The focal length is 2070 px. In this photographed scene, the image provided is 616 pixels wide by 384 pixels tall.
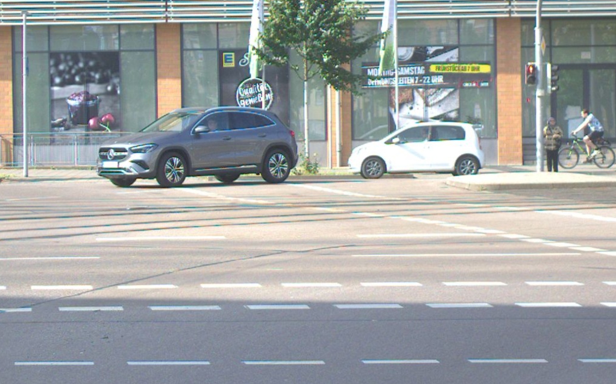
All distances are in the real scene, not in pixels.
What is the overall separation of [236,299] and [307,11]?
133ft

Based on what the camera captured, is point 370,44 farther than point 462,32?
No

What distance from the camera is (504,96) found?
65236mm

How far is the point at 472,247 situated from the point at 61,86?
4529 centimetres

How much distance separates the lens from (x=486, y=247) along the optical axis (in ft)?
70.2

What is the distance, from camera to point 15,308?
15.4 m

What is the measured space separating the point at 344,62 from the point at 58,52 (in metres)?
12.3

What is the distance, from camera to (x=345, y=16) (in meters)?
56.0

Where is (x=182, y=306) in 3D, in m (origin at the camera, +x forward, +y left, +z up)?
(15.46, 0.94, -0.86)

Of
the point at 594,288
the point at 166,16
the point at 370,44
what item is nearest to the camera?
the point at 594,288

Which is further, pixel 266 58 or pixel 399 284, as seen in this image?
pixel 266 58

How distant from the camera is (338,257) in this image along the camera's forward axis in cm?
2000

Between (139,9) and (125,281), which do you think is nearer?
(125,281)

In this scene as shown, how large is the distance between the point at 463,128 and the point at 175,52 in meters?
14.4

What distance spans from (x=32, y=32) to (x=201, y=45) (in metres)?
5.38

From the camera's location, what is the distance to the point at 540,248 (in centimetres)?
2142

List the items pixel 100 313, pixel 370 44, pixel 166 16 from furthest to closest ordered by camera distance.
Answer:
1. pixel 166 16
2. pixel 370 44
3. pixel 100 313

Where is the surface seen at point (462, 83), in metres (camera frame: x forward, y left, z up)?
(65.24, -4.88, 3.40)

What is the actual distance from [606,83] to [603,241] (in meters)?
45.6

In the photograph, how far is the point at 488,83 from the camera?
65291mm

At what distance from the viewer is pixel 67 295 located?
16.4 metres

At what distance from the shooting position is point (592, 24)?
2646 inches

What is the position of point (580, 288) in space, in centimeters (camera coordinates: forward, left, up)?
(1713, -224, -78)
